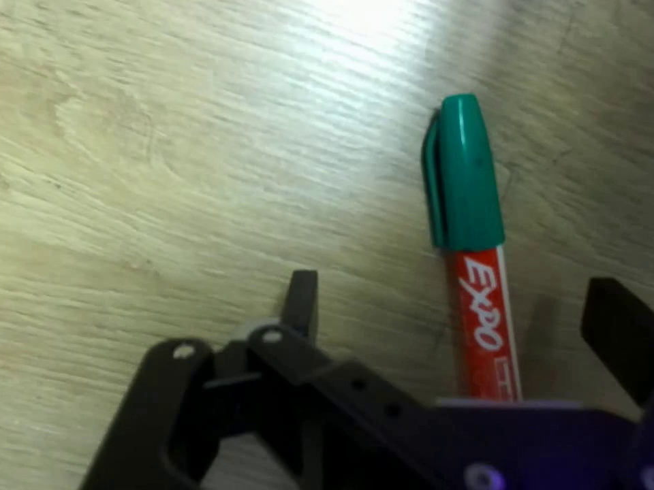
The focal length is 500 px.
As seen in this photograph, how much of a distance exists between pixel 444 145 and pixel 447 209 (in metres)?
0.022

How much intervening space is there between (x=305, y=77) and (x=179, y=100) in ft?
0.147

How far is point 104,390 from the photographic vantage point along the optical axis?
190 mm

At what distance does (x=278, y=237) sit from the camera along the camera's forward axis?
18.4 cm

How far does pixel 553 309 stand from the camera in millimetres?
190

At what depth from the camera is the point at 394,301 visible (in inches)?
7.43

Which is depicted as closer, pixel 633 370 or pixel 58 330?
pixel 633 370

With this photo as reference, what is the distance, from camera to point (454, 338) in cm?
19.1

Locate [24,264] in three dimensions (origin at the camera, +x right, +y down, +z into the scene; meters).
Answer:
(-0.108, 0.007, 0.184)

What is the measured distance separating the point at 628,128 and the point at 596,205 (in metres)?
0.030

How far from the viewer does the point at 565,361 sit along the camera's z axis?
19.3 centimetres

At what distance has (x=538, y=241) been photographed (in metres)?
0.187

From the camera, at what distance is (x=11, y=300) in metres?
0.185

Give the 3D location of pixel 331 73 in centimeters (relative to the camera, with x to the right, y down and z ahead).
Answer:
(0.2, -6.1, 17.7)

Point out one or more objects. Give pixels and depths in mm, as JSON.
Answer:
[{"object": "marker", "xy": [475, 239], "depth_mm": 168}]

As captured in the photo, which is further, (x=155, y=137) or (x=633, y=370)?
(x=155, y=137)

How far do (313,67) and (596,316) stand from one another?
124mm

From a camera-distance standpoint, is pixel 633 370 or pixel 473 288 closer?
pixel 633 370
